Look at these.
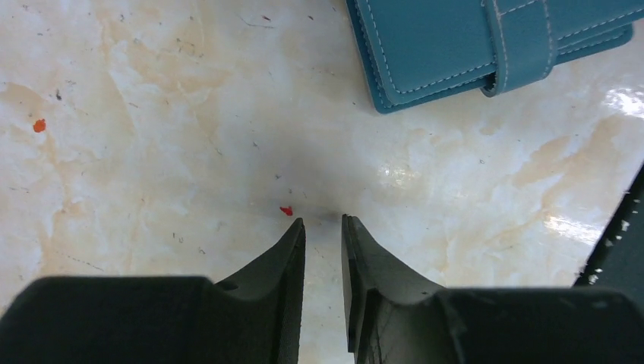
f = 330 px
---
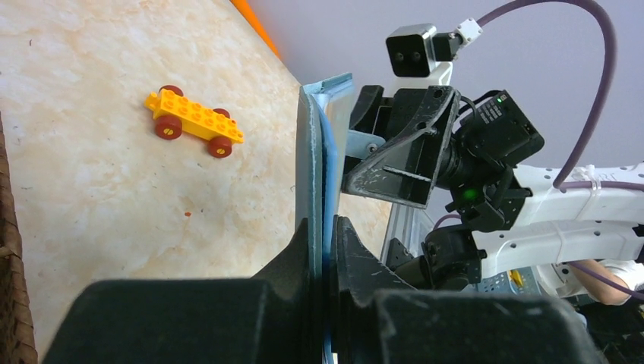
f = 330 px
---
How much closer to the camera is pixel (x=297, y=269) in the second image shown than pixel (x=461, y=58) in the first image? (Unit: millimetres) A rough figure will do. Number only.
28
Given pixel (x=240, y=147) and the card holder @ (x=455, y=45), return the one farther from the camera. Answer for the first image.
pixel (x=240, y=147)
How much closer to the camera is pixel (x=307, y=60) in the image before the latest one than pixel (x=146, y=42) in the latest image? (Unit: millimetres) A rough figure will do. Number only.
278
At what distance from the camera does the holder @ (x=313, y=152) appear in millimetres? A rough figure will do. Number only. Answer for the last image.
101
